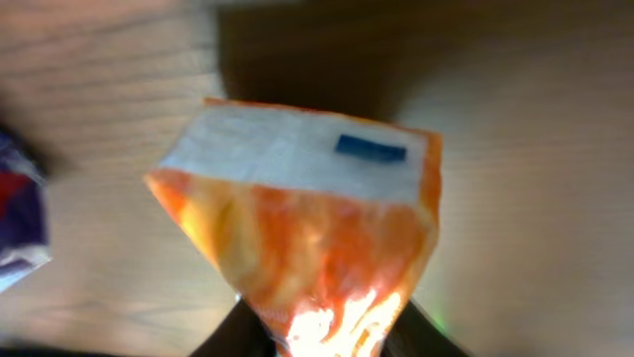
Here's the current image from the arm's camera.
<question>Figure out the three-component gripper-frame offset to the small orange packet at (295, 188). I need it in cm. Say it as you would aloud.</question>
<answer>Zero centimetres left, five centimetres up and two centimetres back.</answer>
